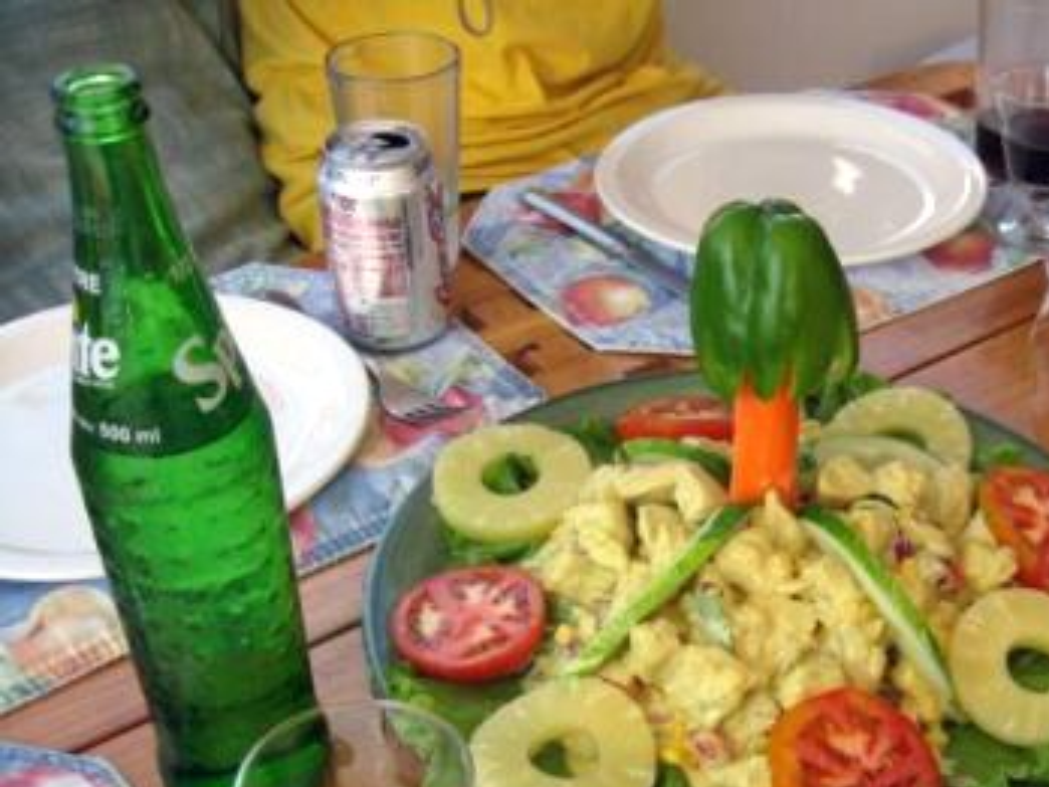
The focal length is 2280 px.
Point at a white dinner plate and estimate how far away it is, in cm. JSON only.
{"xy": [797, 164], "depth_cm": 154.2}
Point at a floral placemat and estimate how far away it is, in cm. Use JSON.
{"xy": [658, 309], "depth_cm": 135.4}
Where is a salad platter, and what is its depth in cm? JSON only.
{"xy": [773, 682], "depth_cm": 100.0}
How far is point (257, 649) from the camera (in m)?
0.968
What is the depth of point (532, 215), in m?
1.462
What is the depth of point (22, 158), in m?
1.626
